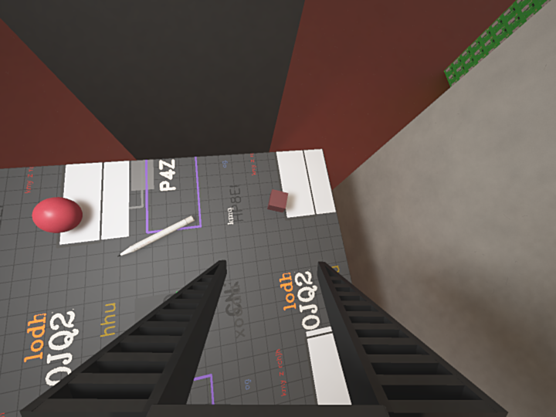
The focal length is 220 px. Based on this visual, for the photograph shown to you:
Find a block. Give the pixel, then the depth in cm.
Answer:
[277,201], 41.3 cm

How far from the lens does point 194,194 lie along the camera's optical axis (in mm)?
424

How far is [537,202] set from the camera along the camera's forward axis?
282mm

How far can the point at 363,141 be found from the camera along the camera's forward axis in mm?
1506

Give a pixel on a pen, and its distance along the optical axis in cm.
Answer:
(157, 235), 38.5 cm

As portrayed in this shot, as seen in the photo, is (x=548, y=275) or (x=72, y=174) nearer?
(x=548, y=275)

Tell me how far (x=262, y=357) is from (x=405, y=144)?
50.1cm

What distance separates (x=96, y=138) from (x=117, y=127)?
55.4cm

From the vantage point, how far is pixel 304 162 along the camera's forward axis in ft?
1.570

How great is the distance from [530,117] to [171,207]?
0.539 m

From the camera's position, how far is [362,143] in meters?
1.502

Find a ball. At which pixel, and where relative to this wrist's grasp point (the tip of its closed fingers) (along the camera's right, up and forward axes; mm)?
(57,215), offset (-323, 32, 176)

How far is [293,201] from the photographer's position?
0.452 metres

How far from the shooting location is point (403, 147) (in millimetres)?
488

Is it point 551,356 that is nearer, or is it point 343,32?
point 551,356

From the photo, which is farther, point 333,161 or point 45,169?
point 333,161

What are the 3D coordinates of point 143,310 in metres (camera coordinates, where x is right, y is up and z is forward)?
(-0.218, -0.166, 0.363)

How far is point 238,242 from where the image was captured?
0.414 m

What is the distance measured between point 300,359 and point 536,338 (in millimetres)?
326

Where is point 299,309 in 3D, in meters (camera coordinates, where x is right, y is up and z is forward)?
(0.038, -0.180, 0.400)
